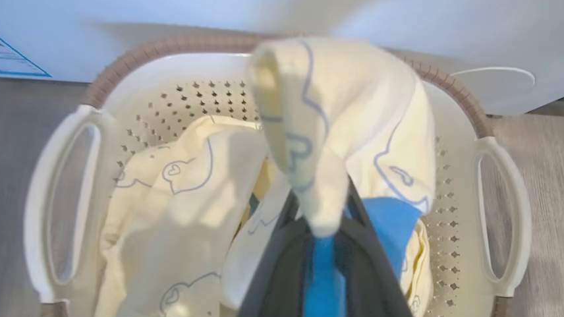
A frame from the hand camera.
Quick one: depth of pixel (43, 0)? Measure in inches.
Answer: Depth: 10.1 inches.
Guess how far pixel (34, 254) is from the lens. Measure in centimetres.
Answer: It's 19.3 centimetres away.
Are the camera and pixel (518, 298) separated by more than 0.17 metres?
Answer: yes
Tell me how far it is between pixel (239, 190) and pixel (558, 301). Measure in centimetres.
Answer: Approximately 43.1 centimetres.
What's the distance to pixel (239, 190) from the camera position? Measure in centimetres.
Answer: It's roughly 24.9 centimetres from the lens.
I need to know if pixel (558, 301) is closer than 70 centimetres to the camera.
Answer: yes
